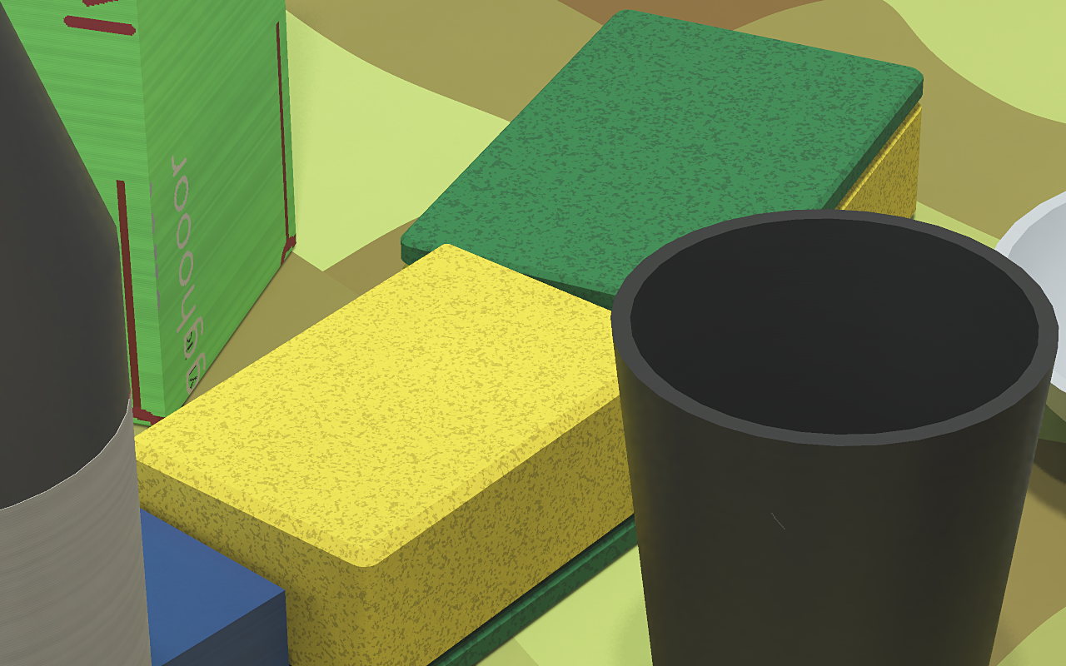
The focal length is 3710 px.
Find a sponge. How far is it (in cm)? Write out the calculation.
Location: (410, 464)
Opposite edges: (320, 321), (514, 632)
Size in the image = √((514 − 320)² + (632 − 321)²) = 367 px
Physical size ≈ 6.7 cm
Depth = focal length × physical size ÷ size in the image = 3710 × 6.7 ÷ 367 = 67.7 cm
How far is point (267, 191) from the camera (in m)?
0.738
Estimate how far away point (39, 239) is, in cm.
47.2
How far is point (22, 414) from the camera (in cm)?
47.6
